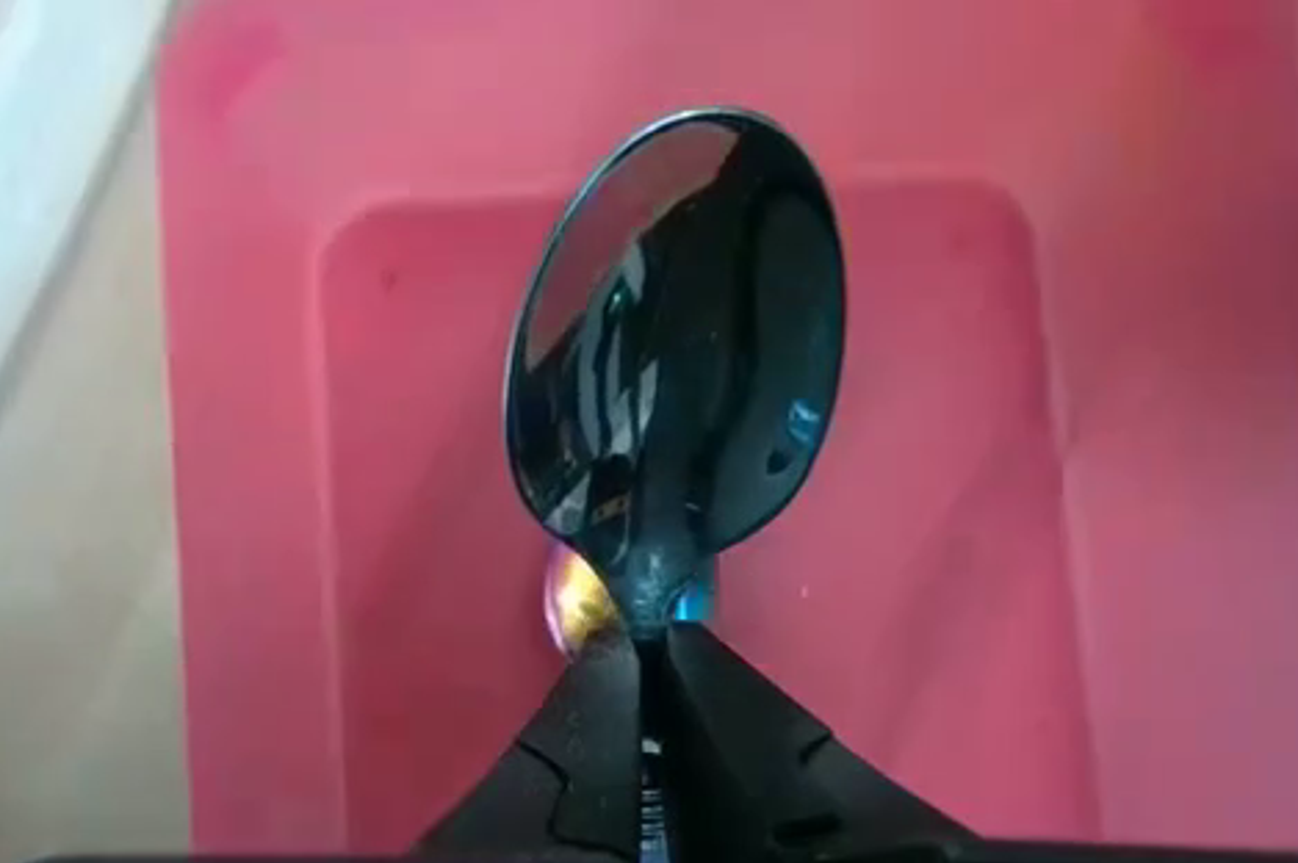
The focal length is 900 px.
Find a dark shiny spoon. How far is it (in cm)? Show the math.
Position in the image: (682, 322)
Opposite edges: (531, 510), (823, 195)
Span in the image = √((823 − 531)² + (510 − 195)²) = 430 px
True span ≈ 5.1 cm
Depth = focal length × true span ÷ span in the image = 900 × 5.1 ÷ 430 = 10.7 cm
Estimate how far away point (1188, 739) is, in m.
0.201
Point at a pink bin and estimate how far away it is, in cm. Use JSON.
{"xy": [1061, 593], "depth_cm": 20.3}
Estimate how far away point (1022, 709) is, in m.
0.200
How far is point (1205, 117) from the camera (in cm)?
21.3
